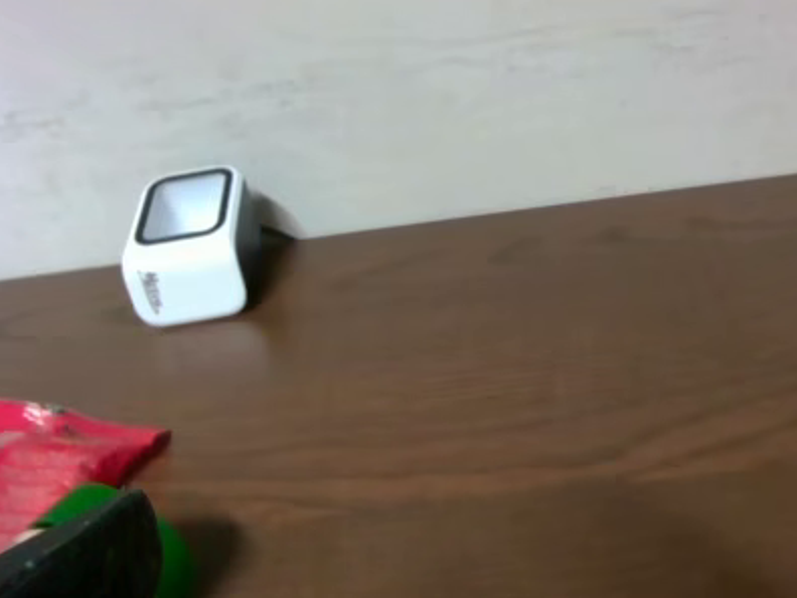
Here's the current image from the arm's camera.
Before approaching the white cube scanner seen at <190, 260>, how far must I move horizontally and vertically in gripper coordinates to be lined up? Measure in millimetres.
Move the gripper 218 millimetres to the left and 96 millimetres down.
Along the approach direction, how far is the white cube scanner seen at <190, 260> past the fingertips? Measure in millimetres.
380 millimetres from the fingertips.
